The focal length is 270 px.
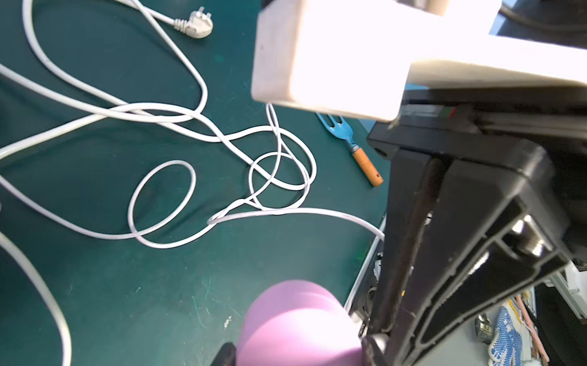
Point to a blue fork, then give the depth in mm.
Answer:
(357, 152), 544 mm

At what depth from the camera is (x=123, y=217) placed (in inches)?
11.01

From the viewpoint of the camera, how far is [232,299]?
311 mm

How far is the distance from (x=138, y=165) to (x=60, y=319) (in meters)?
0.149

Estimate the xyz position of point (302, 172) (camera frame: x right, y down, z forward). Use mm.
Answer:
(14, -15, 449)

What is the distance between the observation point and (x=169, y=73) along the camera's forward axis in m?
0.375

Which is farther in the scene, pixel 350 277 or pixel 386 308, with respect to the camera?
pixel 350 277

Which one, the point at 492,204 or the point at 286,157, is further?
the point at 286,157

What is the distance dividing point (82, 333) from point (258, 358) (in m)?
0.239

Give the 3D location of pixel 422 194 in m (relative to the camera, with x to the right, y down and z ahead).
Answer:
(0.051, 0.005, 0.108)

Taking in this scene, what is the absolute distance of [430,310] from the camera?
103mm

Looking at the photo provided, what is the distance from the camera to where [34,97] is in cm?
27.3

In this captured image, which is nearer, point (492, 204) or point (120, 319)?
point (492, 204)

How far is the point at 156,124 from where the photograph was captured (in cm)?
33.6

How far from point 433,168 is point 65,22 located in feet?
1.365

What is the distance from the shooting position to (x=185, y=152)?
13.58 inches

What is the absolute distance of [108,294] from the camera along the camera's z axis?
24.9 centimetres

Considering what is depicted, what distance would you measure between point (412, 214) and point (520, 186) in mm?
36
